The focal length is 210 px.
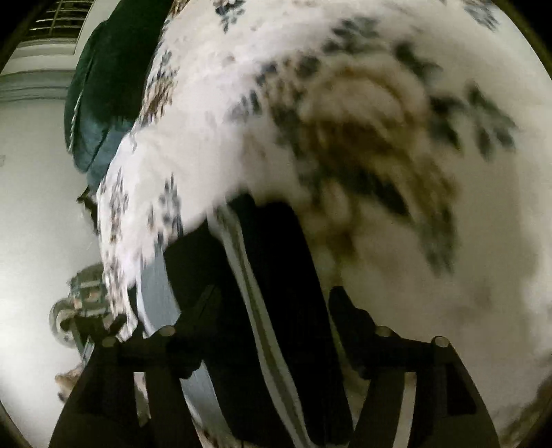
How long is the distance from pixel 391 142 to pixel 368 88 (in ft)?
0.169

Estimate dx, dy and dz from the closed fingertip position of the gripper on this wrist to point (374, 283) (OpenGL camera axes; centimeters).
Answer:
(7.2, 0.1, -1.4)

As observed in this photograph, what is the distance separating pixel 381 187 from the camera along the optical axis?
13.7cm

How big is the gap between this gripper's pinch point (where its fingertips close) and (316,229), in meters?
0.066

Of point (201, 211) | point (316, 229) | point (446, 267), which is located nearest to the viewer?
point (446, 267)

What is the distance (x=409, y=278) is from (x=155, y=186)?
0.380 meters

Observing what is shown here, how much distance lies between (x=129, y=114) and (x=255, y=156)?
0.457m

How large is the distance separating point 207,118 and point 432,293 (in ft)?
0.999

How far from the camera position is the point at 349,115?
144 mm

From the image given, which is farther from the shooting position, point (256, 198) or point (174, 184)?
point (174, 184)

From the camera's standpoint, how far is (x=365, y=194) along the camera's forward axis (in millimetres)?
145

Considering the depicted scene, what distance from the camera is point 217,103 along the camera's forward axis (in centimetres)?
22.7

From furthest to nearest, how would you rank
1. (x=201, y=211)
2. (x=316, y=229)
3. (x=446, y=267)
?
(x=201, y=211) > (x=316, y=229) > (x=446, y=267)

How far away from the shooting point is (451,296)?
0.356 feet

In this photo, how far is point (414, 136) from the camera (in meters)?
0.117

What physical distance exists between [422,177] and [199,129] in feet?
0.860

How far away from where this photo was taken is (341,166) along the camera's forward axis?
15.4cm

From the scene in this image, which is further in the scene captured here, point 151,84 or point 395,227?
point 151,84

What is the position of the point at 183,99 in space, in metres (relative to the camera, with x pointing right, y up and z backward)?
(-0.149, 0.221, -0.271)

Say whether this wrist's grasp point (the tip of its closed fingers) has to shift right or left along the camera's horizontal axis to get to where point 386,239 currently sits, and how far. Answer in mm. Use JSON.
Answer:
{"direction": "right", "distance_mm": 78}

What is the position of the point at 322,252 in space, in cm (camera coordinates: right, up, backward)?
(3.8, -1.4, -16.7)

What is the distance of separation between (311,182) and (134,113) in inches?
20.57

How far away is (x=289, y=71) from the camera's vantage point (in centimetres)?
16.8

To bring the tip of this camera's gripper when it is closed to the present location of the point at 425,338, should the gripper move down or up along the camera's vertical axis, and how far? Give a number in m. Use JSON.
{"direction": "down", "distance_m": 0.042}

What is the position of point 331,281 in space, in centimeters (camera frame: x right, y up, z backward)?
(4.5, -3.6, -16.3)

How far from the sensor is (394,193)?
0.433ft

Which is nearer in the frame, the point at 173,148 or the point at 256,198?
the point at 256,198
